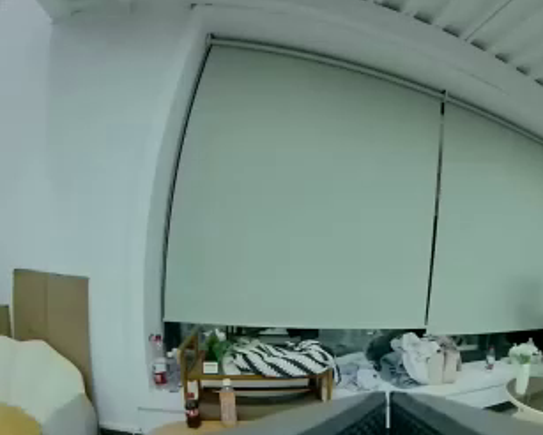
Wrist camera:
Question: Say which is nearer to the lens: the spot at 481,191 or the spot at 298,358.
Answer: The spot at 298,358

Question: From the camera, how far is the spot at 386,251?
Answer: 1.64 m

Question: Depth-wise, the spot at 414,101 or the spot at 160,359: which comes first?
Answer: The spot at 160,359

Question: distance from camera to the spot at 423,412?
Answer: 0.07 m

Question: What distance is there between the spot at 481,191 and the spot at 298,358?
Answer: 1.83 m

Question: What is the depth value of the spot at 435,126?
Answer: 1.74 m

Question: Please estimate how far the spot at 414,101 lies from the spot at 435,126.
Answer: 0.25 m

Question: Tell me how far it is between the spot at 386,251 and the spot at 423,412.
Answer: 1.73 m

